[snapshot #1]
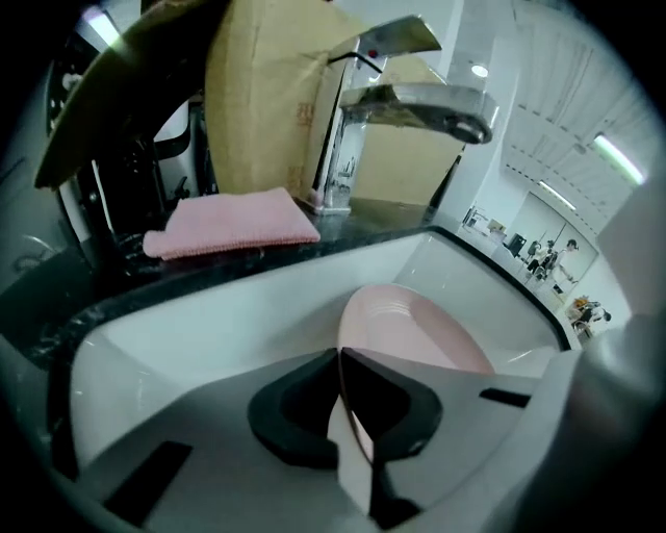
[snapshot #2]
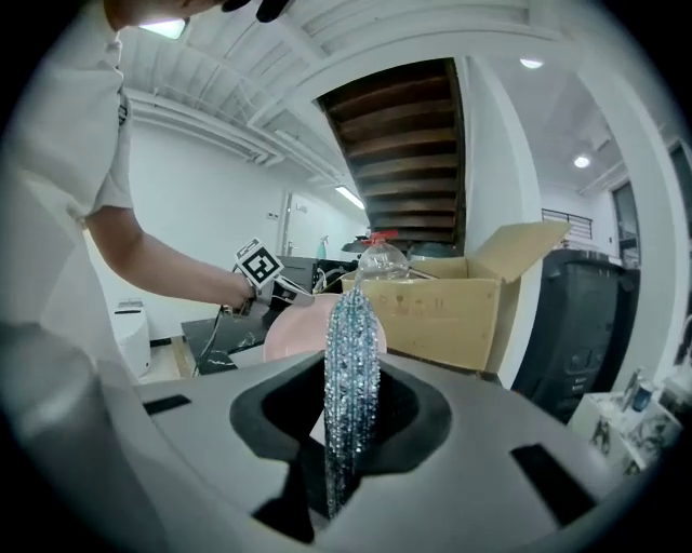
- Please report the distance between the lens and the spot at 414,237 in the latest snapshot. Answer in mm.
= 2335
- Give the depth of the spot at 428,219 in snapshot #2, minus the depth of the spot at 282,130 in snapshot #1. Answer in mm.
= 1917
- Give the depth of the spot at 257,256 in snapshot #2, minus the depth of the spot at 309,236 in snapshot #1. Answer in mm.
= 175
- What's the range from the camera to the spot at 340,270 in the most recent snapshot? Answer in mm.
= 1089
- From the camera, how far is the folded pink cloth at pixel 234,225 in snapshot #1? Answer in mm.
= 91
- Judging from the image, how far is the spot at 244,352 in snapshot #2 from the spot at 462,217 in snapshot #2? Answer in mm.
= 2524
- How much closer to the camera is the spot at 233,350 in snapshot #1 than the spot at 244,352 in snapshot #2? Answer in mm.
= 294
